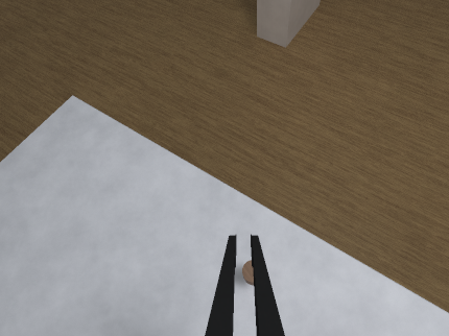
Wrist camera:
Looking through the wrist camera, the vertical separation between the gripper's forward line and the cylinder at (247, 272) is 7 inches down.
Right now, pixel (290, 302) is 12 inches from the gripper tips.
